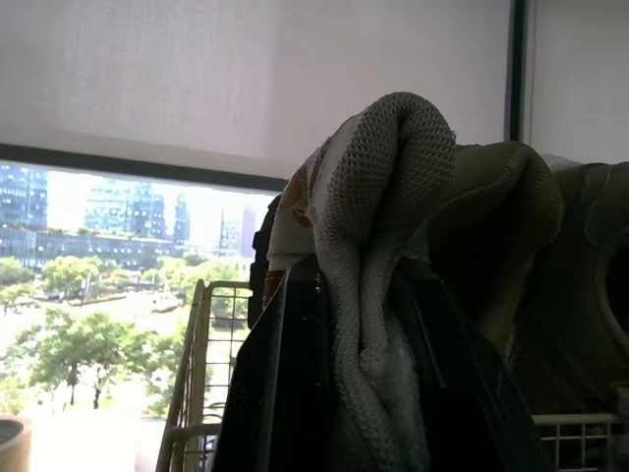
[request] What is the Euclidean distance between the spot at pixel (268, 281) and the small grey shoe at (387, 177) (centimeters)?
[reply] 5
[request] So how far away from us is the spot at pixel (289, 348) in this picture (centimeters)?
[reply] 6
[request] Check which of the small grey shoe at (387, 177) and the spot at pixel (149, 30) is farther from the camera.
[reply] spot at pixel (149, 30)
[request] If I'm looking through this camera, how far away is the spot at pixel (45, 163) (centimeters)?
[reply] 74
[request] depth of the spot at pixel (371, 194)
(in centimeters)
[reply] 7
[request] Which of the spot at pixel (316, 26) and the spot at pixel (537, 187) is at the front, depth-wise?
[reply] spot at pixel (537, 187)
